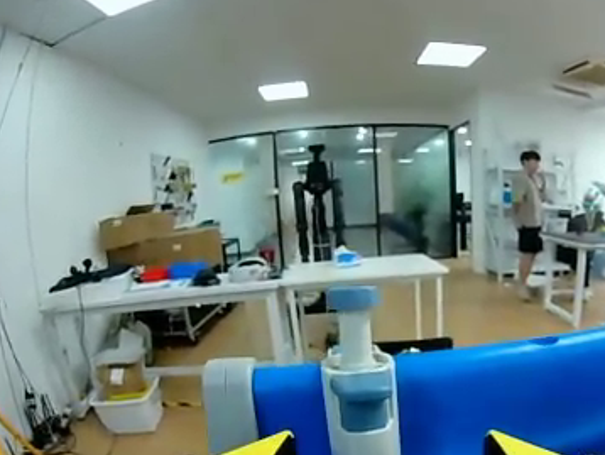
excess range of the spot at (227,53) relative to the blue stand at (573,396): 3.11 meters
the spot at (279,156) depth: 5.91 meters
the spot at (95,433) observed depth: 1.64 meters
